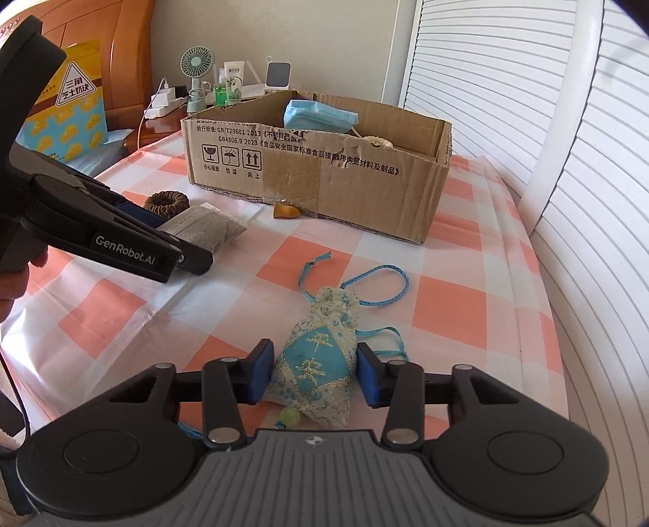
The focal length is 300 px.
How far off is the spot at x=271, y=277 from whoever took this picture? Roughly is fine.
21 centimetres.
How far off is the spot at x=86, y=377 from whoever took this picture? Roughly is fine.
14 centimetres.
How far off is the spot at x=195, y=298 from whoever took this picture? Roughly is fine.
19 centimetres.
How far off is the spot at x=233, y=207 from whoever took this picture? Roughly is fine.
28 centimetres.
